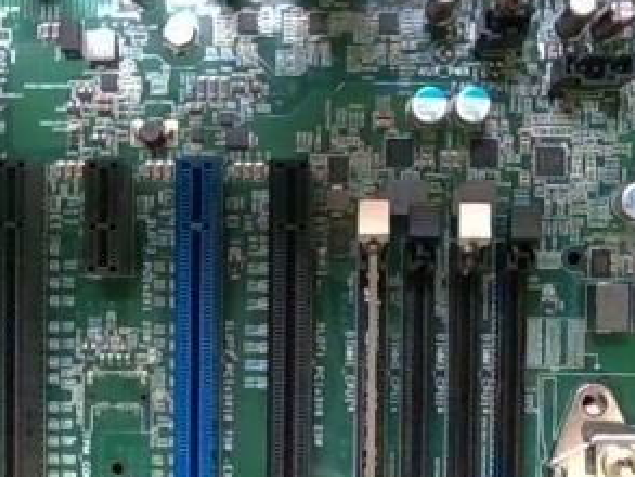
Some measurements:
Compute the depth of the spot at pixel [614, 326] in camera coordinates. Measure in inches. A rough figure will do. 7
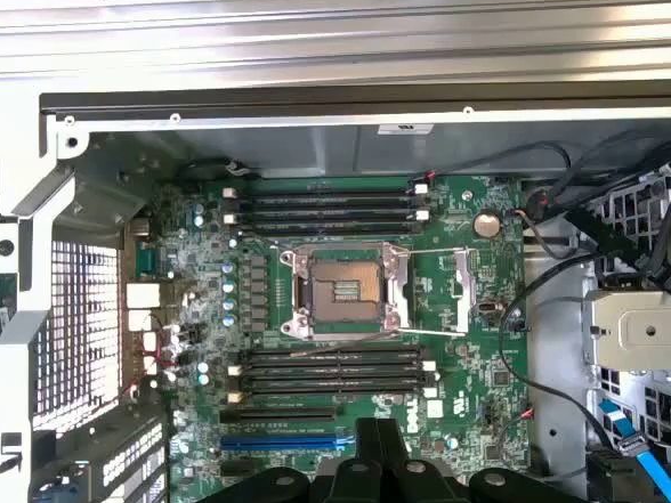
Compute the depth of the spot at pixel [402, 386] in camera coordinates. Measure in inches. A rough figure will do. 14
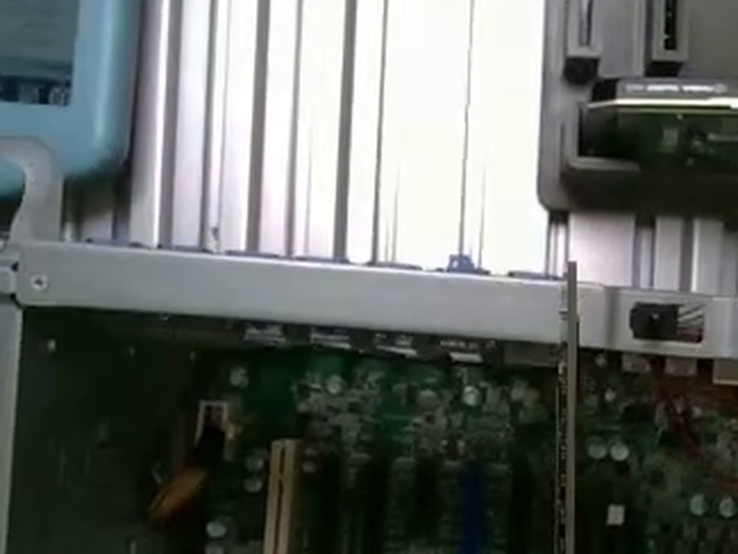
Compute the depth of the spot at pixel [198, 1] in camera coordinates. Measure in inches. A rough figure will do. 17
